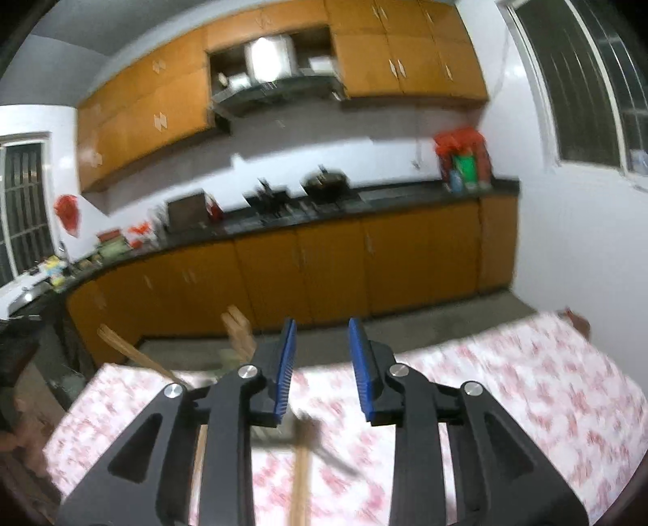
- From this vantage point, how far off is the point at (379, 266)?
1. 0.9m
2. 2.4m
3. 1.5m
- 3
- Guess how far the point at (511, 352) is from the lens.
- 0.4m
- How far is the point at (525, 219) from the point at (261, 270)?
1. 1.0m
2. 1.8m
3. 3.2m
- 2
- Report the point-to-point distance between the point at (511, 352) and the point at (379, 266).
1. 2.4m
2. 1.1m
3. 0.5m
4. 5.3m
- 2
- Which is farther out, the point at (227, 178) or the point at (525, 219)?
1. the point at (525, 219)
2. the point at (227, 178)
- 2
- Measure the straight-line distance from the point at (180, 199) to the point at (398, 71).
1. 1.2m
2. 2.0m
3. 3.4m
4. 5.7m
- 2
